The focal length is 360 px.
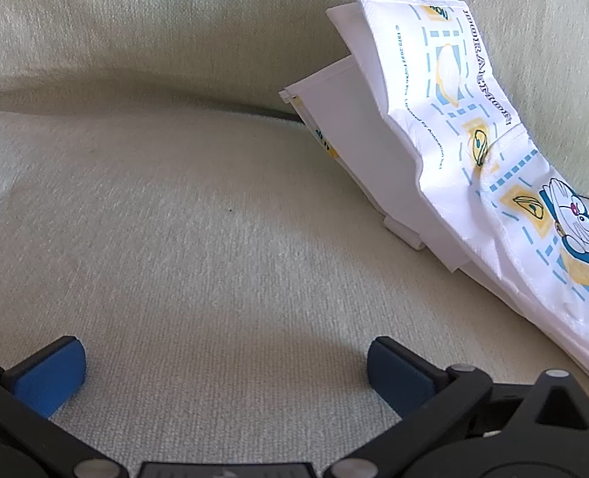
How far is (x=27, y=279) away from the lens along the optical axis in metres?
0.126

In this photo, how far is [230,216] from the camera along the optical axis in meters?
0.182

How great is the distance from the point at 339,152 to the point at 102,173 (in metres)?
0.142

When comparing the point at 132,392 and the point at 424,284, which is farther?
the point at 424,284

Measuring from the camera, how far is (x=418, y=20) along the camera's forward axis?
0.187m

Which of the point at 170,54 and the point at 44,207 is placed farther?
the point at 170,54

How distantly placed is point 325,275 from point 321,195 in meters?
0.062

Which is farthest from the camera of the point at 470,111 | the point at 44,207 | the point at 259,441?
the point at 470,111

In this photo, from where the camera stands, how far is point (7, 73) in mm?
219

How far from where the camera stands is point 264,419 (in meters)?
0.113

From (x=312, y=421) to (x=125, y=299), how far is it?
0.088 m

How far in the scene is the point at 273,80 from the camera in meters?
0.269

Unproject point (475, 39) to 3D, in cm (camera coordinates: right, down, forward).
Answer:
(15.0, -15.3, 22.5)

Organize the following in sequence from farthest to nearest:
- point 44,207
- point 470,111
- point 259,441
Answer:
point 470,111, point 44,207, point 259,441

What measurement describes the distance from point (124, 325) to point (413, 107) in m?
0.187

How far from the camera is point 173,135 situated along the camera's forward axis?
0.753 ft

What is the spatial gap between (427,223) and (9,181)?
245 mm

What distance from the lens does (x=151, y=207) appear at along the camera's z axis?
0.174 meters

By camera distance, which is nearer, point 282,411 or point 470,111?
point 282,411

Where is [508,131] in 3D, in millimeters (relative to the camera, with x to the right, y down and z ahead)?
(168, -82, 233)

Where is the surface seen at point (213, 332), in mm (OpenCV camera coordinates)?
(-31, 36, 135)

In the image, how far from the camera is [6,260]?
0.129 meters

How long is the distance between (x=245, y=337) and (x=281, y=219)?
2.89 inches
